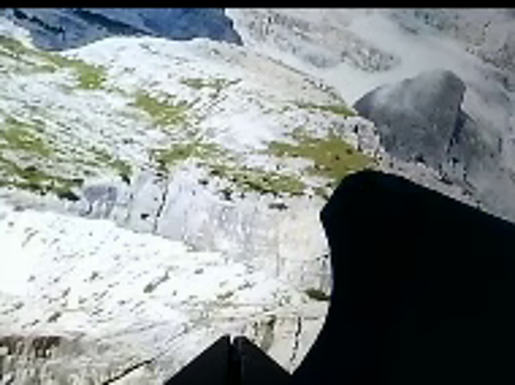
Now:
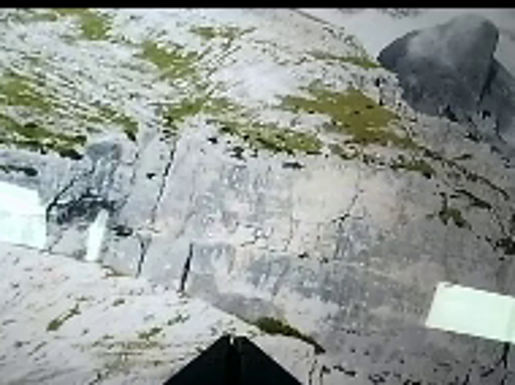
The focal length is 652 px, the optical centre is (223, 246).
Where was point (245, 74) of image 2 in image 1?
[232, 121]
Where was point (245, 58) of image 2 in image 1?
[232, 107]
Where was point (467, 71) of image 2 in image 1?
[437, 121]
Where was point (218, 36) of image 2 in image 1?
[206, 87]
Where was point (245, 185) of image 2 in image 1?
[234, 225]
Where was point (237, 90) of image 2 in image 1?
[225, 136]
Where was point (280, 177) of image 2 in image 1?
[266, 217]
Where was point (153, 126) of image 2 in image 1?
[146, 169]
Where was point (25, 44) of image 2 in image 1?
[25, 94]
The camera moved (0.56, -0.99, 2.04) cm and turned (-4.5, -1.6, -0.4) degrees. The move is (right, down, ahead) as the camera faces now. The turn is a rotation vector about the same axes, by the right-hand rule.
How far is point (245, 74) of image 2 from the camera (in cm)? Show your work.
Match in image 1: (232, 121)
Lens distortion: small
Without the rotation = (232, 121) rotated by (4.5, 1.6, 0.4) degrees = (252, 67)
Shift in x = 252 - 245 = 7 px, too small to triangulate
Estimated depth ≈ 41.5 cm
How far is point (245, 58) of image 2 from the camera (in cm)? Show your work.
Match in image 1: (232, 107)
Lens distortion: small
Without the rotation = (232, 107) rotated by (4.5, 1.6, 0.4) degrees = (252, 52)
Shift in x = 252 - 245 = 7 px, too small to triangulate
Estimated depth ≈ 41.3 cm
